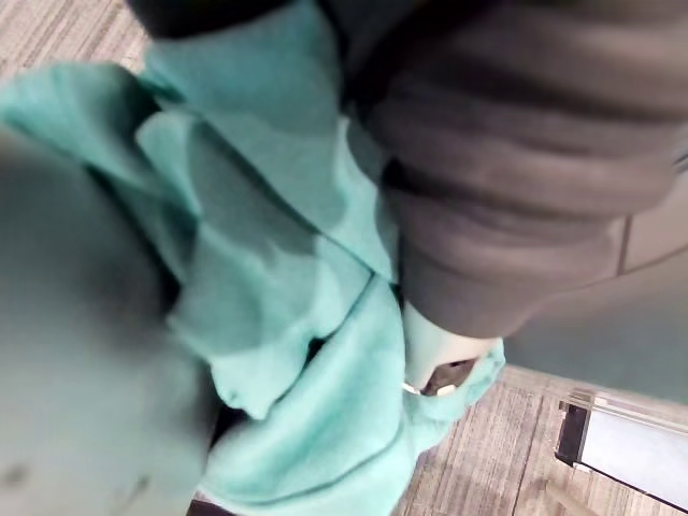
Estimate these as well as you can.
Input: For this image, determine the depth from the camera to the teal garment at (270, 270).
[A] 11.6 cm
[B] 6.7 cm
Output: B
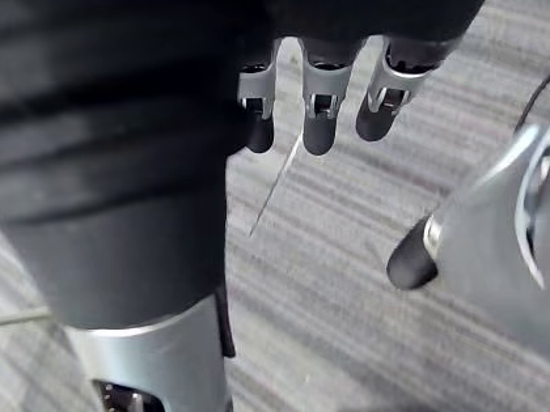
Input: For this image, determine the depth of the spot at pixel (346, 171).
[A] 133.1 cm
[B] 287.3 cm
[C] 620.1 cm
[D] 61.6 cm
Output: D
